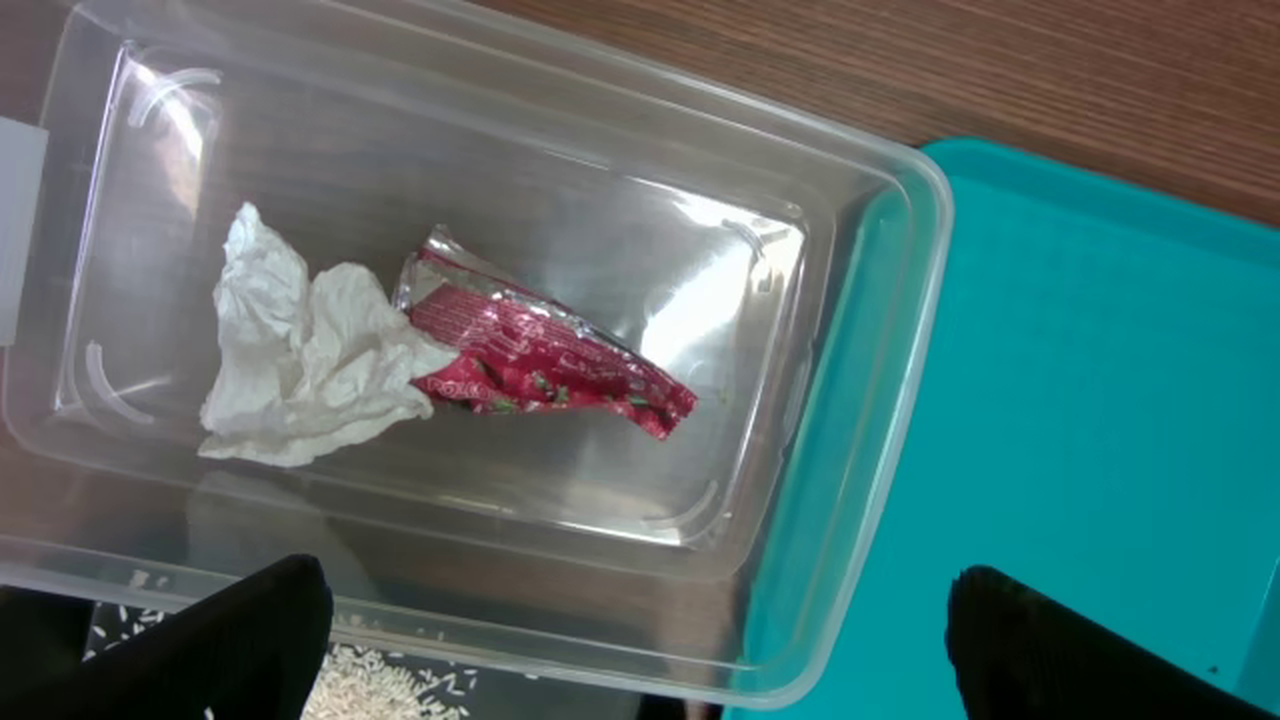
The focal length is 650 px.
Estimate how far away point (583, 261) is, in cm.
29.0
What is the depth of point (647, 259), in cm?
29.3
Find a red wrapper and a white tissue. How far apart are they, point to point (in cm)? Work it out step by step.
Red wrapper: pixel (541, 363), depth ~ 26.0 cm
White tissue: pixel (327, 351), depth ~ 23.9 cm
Gap across the image ~ 7.6 cm
Depth gap = 26.0 - 23.9 = 2.1 cm
Total distance = sqrt(gap across the image**2 + depth gap**2) = sqrt(7.6**2 + 2.1**2) = 7.9 cm
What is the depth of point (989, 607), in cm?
8.6
